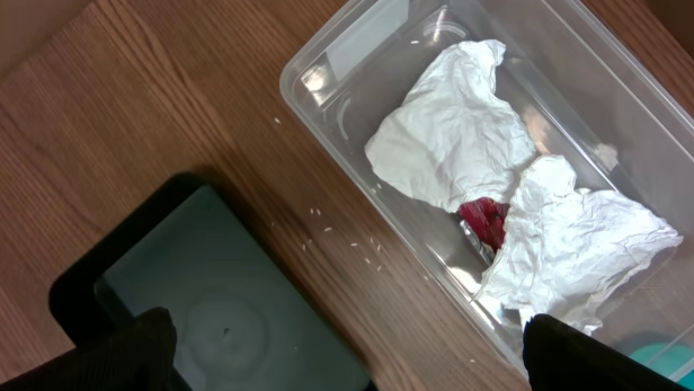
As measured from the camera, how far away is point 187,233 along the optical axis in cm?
35.7

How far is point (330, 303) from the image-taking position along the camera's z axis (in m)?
0.35

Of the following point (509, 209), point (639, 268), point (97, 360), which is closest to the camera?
point (97, 360)

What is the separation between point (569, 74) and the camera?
0.33 meters

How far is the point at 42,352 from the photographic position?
1.209ft

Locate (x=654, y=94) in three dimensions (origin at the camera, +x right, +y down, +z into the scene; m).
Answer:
(0.205, -0.068, 0.240)

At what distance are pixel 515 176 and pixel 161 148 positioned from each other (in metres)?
0.33

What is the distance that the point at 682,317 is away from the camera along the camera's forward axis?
322mm

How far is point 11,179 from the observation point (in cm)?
37.7

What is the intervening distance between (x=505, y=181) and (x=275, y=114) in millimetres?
219

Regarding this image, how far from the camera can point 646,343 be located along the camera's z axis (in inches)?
12.56

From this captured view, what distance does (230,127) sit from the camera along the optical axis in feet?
1.18

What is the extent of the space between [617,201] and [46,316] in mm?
555

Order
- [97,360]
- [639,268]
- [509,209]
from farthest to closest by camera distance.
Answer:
[639,268] > [509,209] > [97,360]

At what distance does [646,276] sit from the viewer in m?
0.32

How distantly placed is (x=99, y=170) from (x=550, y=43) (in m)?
0.45

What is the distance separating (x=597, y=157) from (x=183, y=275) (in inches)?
15.89

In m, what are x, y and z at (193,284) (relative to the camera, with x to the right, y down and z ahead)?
(-0.150, 0.087, 0.356)

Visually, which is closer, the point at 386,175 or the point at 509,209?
the point at 509,209

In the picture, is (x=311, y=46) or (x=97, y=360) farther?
(x=311, y=46)

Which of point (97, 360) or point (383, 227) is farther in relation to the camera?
point (383, 227)

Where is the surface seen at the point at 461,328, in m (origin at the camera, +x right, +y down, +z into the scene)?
(0.107, 0.124, 0.339)

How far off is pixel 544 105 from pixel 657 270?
0.18m
